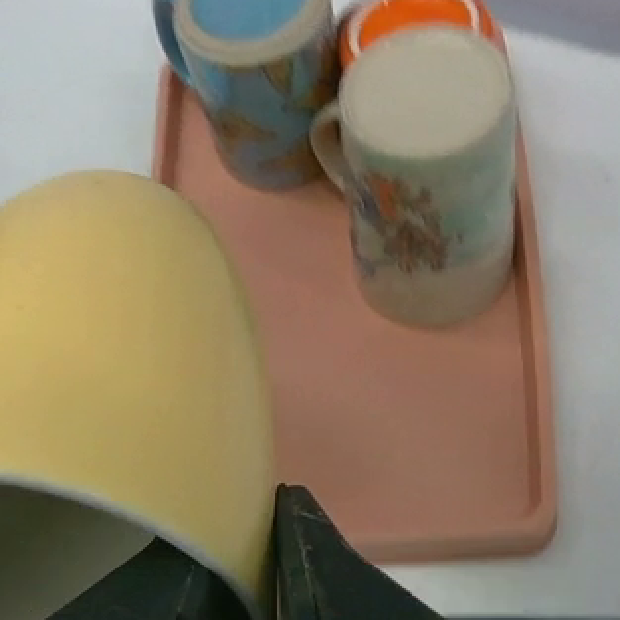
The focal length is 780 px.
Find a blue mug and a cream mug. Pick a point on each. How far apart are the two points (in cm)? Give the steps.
Blue mug: at (244, 28), depth ≈ 39.7 cm
Cream mug: at (420, 153), depth ≈ 32.1 cm
Offset in the image plane ≈ 11.6 cm
Depth offset = 39.7 - 32.1 = 7.6 cm
Distance = sqrt(offset in the image plane^2 + depth offset^2) = sqrt(11.6^2 + 7.6^2) = 13.9 cm
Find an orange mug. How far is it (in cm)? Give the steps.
Location: (403, 4)
Opposite edges: (338, 32), (484, 3)
Apparent size = sqrt((484 - 338)^2 + (32 - 3)^2) = 149 px
Physical size ≈ 7.8 cm
Depth = focal length * physical size / apparent size = 780 * 7.8 / 149 = 40.8 cm
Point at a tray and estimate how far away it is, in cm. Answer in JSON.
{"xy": [416, 430], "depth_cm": 42.4}
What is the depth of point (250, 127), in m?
0.439
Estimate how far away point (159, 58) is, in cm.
58.0
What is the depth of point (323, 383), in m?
0.445
